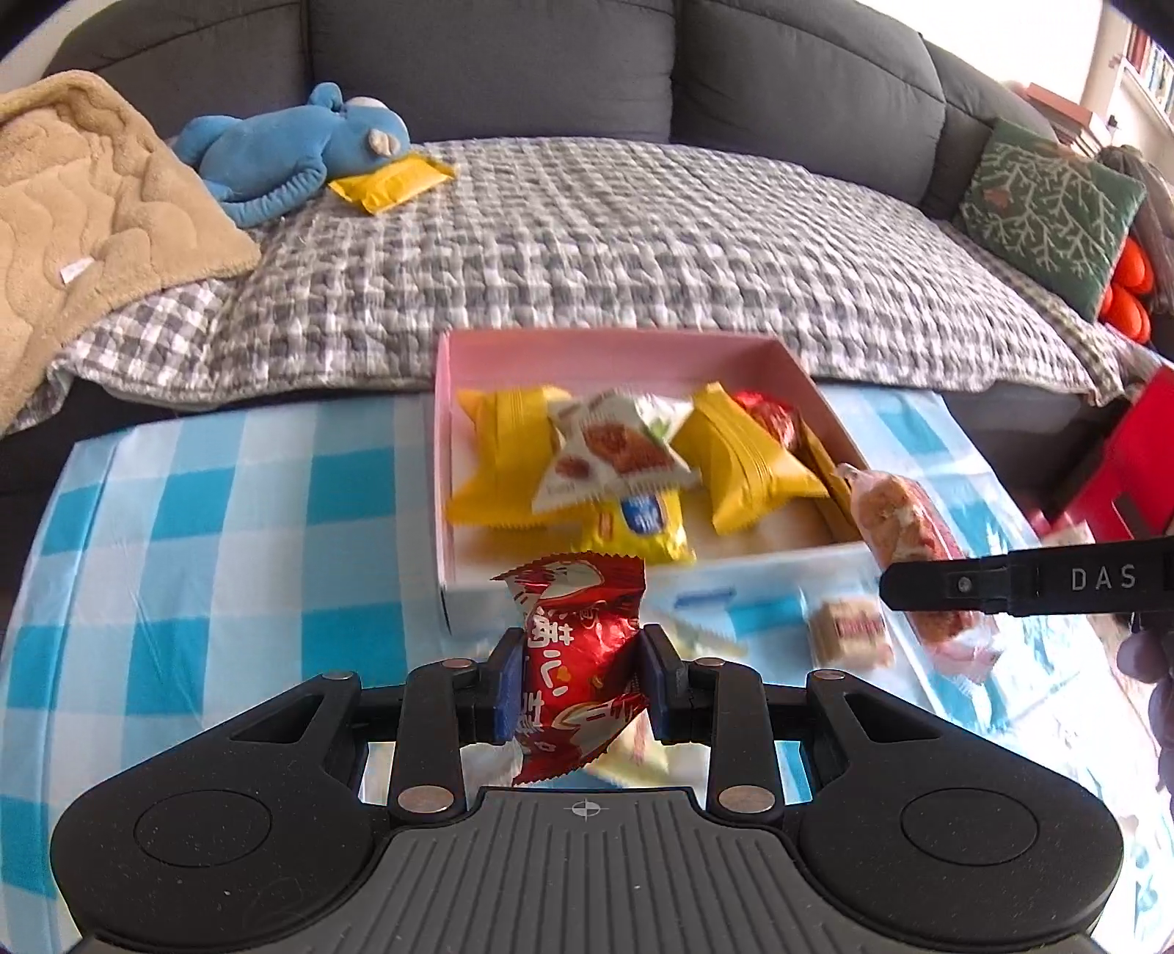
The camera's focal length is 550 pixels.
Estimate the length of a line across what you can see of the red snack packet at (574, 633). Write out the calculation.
Physical size ≈ 5.8 cm
Endpoints: (568, 554), (586, 764)
Apparent size = √((586 − 568)² + (764 − 554)²) = 211 px
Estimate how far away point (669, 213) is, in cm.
46.7
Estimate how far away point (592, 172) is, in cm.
56.9
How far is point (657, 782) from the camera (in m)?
0.210
